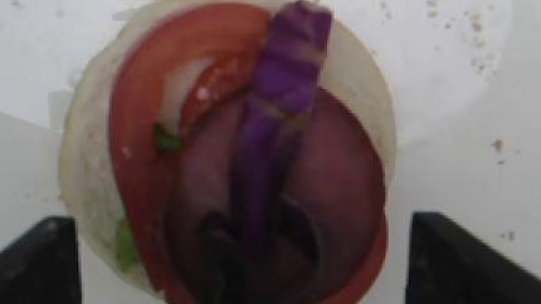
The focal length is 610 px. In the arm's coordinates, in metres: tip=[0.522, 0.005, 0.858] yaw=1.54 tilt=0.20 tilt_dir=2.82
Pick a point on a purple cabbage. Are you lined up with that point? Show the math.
Purple cabbage: pixel (266, 249)
Going straight down, the gripper lands at: (237, 216)
Error right in the picture ≈ 0.006 m
Error up in the picture ≈ -0.009 m
Picture right, in the arm's axes = (cos(yaw), sin(yaw)) = (cos(1.54), sin(1.54)) = (0.031, 1.000)
Picture up, in the arm's axes = (-sin(yaw), cos(yaw)) = (-1.000, 0.031)
Move = error right × picture right + error up × picture up = 0.006 × (0.031, 1.000) + (-0.009) × (-1.000, 0.031) = (0.009, 0.006) m
New position = tip + move = (0.522, 0.005) + (0.009, 0.006) = (0.531, 0.011) m
Length of the move = √(0.009² + 0.006²) = 0.011 m
Lined up (within 0.02 m)? 0.011 < 0.02, so yes
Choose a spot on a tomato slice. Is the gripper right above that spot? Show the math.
Tomato slice: pixel (227, 77)
Going straight down, the gripper lands at: (237, 216)
Error right in the picture ≈ -0.001 m
Error up in the picture ≈ 0.031 m
Picture right, in the arm's axes = (cos(yaw), sin(yaw)) = (cos(1.54), sin(1.54)) = (0.031, 1.000)
Picture up, in the arm's axes = (-sin(yaw), cos(yaw)) = (-1.000, 0.031)
Move = error right × picture right + error up × picture up = -0.001 × (0.031, 1.000) + 0.031 × (-1.000, 0.031) = (-0.031, 0.000) m
New position = tip + move = (0.522, 0.005) + (-0.031, 0.000) = (0.491, 0.005) m
Length of the move = √((-0.031)² + 0.000²) = 0.031 m
Lined up (within 0.02 m)? 0.031 ≥ 0.02, so no
